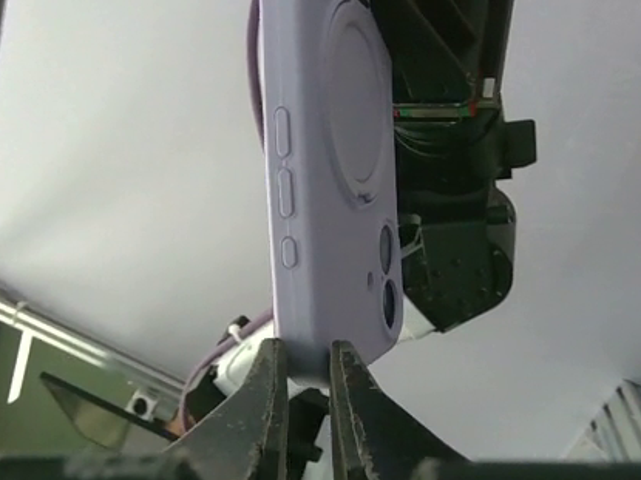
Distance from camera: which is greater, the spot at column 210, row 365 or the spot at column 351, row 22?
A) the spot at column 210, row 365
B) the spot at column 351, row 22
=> A) the spot at column 210, row 365
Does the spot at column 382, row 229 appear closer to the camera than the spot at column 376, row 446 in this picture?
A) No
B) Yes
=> A) No
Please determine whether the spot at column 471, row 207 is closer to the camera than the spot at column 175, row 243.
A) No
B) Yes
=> B) Yes
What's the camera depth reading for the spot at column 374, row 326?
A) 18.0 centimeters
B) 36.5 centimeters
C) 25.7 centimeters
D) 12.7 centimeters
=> A) 18.0 centimeters
